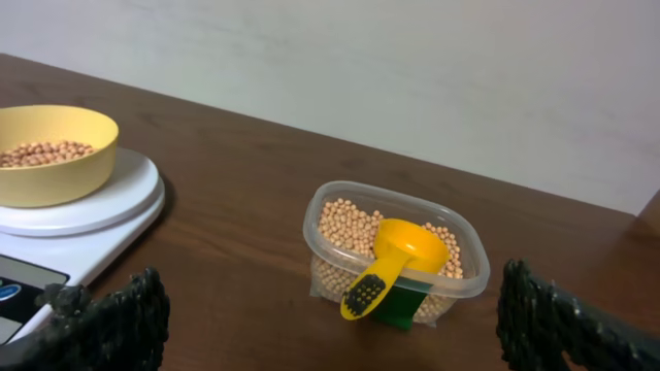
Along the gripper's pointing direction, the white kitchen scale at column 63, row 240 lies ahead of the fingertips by 155 millimetres.
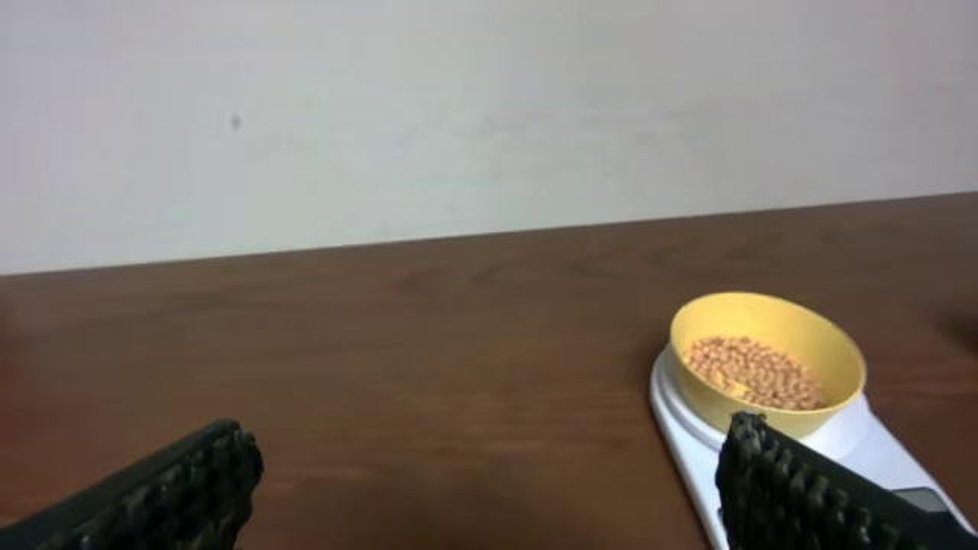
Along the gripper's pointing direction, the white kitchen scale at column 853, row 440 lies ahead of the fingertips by 179 millimetres.
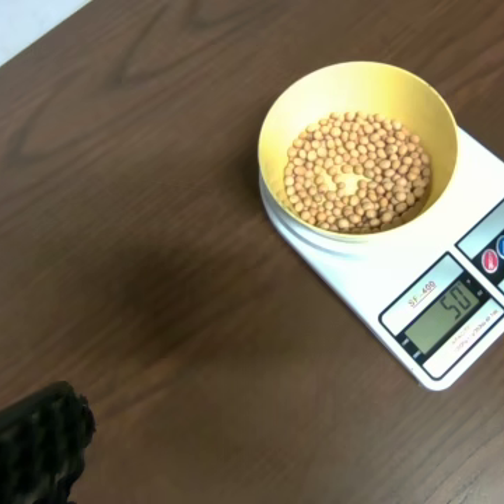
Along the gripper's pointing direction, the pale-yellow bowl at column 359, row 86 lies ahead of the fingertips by 258 millimetres.
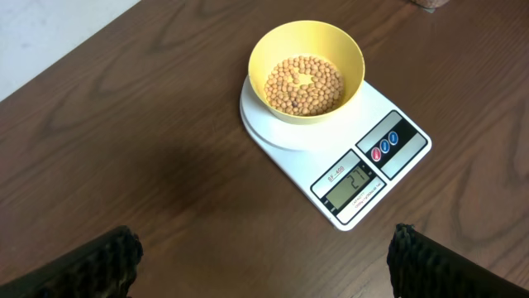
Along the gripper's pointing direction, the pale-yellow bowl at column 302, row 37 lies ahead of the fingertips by 263 millimetres.
